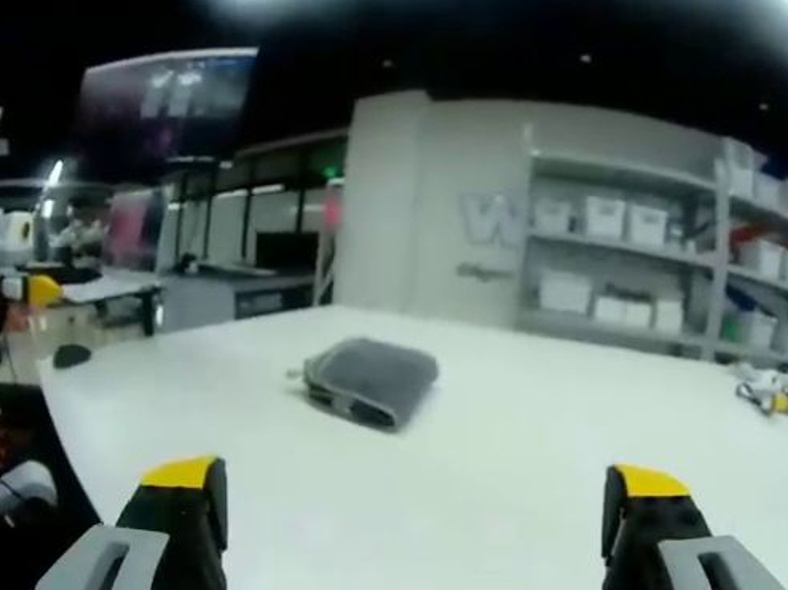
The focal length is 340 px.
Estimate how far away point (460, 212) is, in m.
2.885
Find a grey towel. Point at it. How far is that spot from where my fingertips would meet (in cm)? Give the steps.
Where the fingertips would meet: at (433, 451), depth: about 12.8 cm
Grey towel: at (375, 381), depth: about 47.3 cm
Ahead = object depth - fingertip depth = 47.3 - 12.8 = 34.5 cm
Right of the fingertips: about -5.3 cm
Down from the fingertips: about 4.1 cm
Total distance = sqrt(ahead^2 + right^2 + down^2) = sqrt(34.5^2 + (-5.3)^2 + 4.1^2) = 35.1 cm
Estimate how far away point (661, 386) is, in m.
0.639
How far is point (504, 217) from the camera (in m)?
2.748
